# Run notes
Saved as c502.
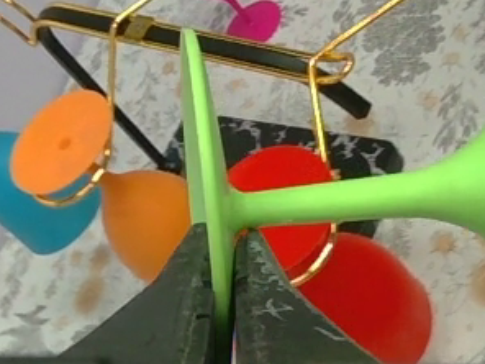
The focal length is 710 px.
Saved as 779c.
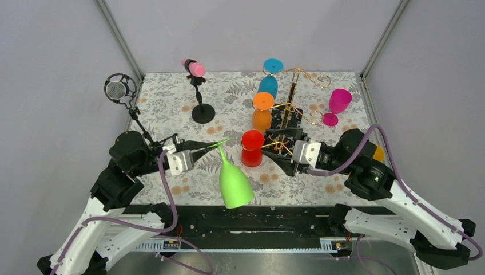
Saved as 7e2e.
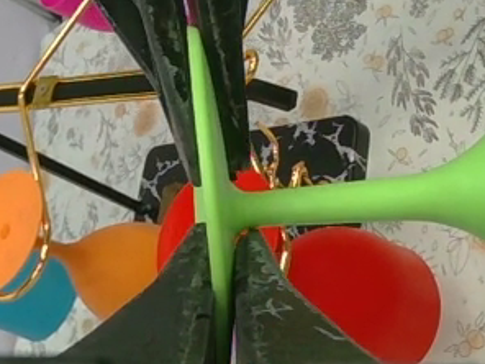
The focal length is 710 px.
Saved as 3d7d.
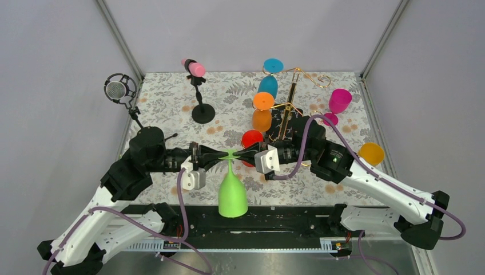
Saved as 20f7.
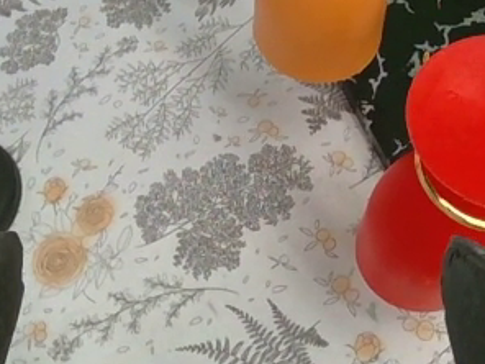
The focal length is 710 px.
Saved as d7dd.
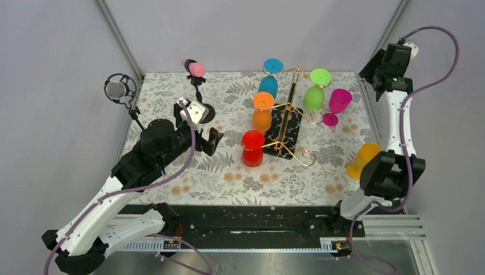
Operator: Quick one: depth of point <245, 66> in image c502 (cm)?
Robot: About 41.6 cm.
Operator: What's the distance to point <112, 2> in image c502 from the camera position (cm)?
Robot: About 101.0 cm.
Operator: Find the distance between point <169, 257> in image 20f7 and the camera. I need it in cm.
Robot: About 49.6 cm.
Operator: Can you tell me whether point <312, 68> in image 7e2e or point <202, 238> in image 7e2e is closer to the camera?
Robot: Point <202, 238> in image 7e2e.
